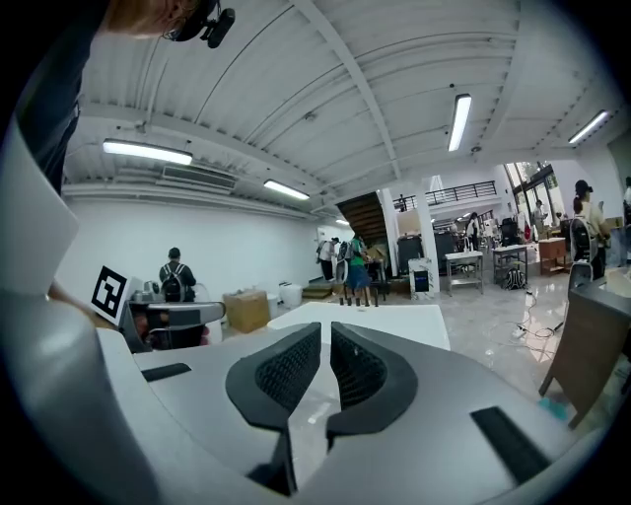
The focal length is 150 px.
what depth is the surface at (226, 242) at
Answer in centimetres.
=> Roughly 293.0 centimetres.
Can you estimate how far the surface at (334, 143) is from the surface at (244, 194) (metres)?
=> It's about 2.512 metres.
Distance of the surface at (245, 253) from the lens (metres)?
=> 3.283 metres, roughly.
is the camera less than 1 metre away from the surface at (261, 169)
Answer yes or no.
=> no
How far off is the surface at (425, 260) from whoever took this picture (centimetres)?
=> Somewhere near 257.4 centimetres.
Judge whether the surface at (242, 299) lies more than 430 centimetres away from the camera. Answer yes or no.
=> no
